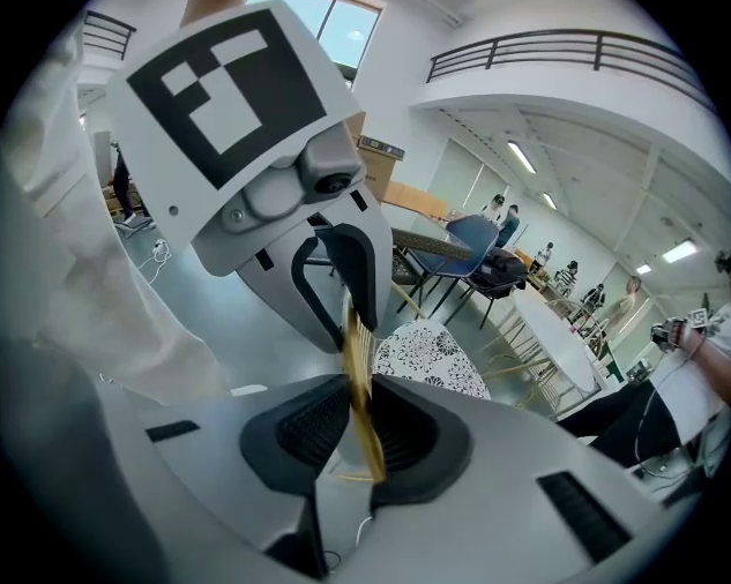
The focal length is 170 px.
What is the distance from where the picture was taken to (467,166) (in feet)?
9.60

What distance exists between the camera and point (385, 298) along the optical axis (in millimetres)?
150

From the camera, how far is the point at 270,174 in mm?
89

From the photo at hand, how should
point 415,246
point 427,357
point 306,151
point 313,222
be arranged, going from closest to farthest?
point 306,151 → point 313,222 → point 427,357 → point 415,246

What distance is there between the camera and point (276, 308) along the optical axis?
116 millimetres

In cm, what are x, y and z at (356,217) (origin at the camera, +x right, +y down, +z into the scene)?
(-0.7, -5.6, 12.5)

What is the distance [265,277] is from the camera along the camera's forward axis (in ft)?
0.36

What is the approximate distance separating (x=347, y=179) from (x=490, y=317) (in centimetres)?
213.5

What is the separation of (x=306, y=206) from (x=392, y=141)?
139.12 inches

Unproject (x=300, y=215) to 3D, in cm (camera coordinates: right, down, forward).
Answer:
(-4.3, -5.2, 10.8)

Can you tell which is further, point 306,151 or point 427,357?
point 427,357

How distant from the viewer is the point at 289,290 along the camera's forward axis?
0.12 meters

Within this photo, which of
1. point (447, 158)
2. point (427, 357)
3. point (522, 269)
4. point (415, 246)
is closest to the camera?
point (427, 357)

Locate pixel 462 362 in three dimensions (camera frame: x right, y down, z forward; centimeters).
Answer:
(30.2, 22.2, 48.3)

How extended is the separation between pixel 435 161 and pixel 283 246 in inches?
157.20

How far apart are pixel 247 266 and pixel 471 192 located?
4724mm

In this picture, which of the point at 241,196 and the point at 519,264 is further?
the point at 519,264

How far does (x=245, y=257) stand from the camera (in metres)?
0.10

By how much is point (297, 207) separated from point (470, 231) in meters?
1.26

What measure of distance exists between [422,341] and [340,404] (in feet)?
1.47

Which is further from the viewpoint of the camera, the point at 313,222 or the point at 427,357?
the point at 427,357

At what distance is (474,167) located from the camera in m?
2.94

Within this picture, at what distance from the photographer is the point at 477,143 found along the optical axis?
8.345 ft
